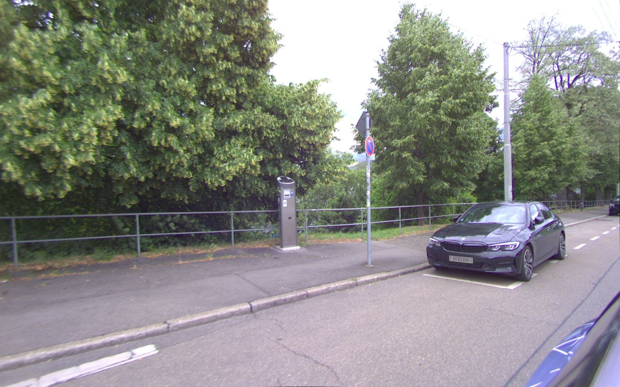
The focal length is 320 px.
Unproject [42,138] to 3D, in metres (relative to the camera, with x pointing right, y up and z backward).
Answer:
(-3.91, 0.73, -4.75)

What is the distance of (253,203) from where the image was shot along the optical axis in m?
8.93

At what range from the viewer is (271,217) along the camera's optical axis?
9.74m

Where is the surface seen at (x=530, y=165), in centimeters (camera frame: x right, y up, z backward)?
(1580, 162, -2259)

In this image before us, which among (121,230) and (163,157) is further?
(121,230)

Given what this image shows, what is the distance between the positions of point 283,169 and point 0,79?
18.2 feet

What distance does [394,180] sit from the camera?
1214 cm

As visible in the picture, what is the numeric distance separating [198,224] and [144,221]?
1.35 m

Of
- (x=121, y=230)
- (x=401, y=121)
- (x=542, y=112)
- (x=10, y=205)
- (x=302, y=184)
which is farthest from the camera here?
(x=542, y=112)

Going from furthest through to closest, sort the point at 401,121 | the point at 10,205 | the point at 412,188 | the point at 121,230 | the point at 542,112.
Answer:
the point at 542,112 > the point at 412,188 > the point at 401,121 > the point at 121,230 > the point at 10,205

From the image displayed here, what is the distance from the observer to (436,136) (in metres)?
11.3

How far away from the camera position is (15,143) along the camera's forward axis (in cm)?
482

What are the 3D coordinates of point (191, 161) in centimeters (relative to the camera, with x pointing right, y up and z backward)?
(-258, 62, -721)

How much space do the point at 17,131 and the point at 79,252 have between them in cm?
350

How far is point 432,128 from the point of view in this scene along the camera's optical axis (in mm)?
11233

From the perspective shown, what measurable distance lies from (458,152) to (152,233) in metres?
10.6

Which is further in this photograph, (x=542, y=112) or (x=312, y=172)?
(x=542, y=112)

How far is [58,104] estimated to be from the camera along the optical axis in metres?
5.67

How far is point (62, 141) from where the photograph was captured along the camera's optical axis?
5.06 meters

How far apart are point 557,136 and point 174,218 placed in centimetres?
2490

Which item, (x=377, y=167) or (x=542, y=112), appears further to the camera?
(x=542, y=112)

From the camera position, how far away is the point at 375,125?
12233 mm

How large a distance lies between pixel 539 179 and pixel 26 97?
85.5 ft
